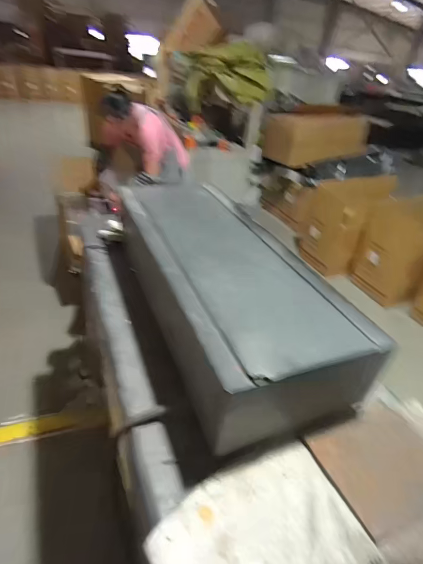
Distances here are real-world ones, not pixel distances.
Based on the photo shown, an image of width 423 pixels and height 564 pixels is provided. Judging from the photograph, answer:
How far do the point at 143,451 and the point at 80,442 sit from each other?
4.427 feet

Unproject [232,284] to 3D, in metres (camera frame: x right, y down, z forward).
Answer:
(0.041, 0.004, 0.677)

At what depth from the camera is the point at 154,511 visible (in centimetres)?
50.4

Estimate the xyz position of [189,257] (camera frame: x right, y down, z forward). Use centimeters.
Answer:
(-4.9, -5.6, 77.4)

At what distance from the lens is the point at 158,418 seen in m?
0.602

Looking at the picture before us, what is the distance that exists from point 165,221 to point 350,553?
2.560 ft

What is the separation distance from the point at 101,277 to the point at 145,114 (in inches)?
61.76

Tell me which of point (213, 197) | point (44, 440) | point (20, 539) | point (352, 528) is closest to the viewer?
point (352, 528)

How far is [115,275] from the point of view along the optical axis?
38.06 inches

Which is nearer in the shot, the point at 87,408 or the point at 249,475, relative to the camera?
the point at 249,475

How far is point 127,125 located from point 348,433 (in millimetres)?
2184

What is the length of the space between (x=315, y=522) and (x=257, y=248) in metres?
0.529

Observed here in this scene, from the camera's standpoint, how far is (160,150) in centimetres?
235.3

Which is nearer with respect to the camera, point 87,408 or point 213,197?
point 213,197

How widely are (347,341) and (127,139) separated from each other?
7.270 ft

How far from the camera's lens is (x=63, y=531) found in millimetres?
1532

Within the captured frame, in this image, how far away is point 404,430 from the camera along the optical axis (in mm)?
622

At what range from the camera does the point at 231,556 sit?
449 mm

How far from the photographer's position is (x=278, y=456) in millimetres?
581

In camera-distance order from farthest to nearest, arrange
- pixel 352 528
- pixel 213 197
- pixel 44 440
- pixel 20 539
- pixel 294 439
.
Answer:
pixel 44 440, pixel 20 539, pixel 213 197, pixel 294 439, pixel 352 528

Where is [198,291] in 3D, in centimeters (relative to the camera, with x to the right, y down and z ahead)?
(-2.4, 1.7, 63.0)

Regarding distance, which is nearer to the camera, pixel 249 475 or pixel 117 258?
pixel 249 475

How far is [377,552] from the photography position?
474mm
